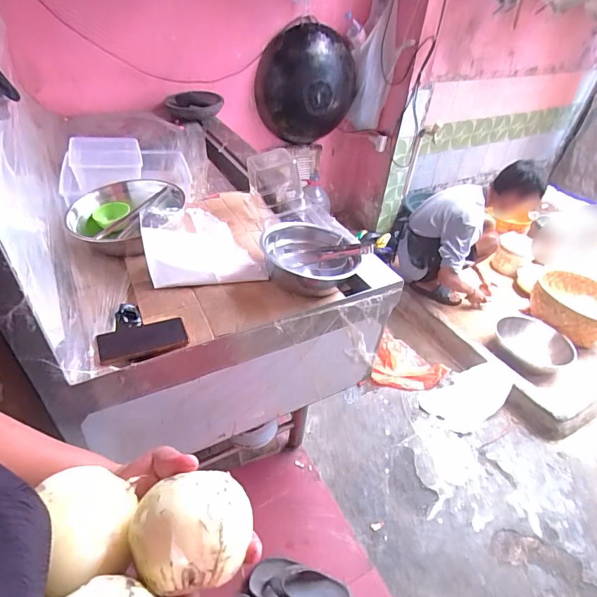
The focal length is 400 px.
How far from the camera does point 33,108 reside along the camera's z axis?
145.1cm

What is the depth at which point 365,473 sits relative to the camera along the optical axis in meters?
1.43

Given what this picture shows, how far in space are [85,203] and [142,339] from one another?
512 mm

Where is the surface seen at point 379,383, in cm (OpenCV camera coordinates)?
(35.2, 37.1, 174.4)

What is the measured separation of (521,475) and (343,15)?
6.824 ft

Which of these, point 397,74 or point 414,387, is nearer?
point 414,387

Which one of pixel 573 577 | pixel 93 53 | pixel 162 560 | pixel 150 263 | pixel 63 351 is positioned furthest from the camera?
pixel 93 53

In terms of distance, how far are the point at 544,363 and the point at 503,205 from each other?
74.1 cm

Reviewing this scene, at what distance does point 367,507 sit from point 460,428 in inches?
21.00

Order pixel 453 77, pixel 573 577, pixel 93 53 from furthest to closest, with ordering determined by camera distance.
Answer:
pixel 453 77 → pixel 93 53 → pixel 573 577

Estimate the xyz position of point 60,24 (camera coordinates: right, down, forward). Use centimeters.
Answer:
(-85.3, -97.9, 142.9)

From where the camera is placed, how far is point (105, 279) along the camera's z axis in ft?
3.04

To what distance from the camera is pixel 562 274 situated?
211.1 centimetres

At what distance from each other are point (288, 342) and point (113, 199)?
2.146 ft

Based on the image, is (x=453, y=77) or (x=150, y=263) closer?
(x=150, y=263)

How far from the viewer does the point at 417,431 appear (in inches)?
63.07

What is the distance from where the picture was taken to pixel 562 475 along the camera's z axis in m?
1.51

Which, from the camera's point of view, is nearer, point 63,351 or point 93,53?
point 63,351

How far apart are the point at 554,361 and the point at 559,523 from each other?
0.67 meters

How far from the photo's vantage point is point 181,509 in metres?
0.23

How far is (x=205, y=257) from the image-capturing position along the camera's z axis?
958 millimetres

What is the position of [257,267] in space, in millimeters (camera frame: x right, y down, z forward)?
(-102, -78, 988)

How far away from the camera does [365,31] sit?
1927 millimetres
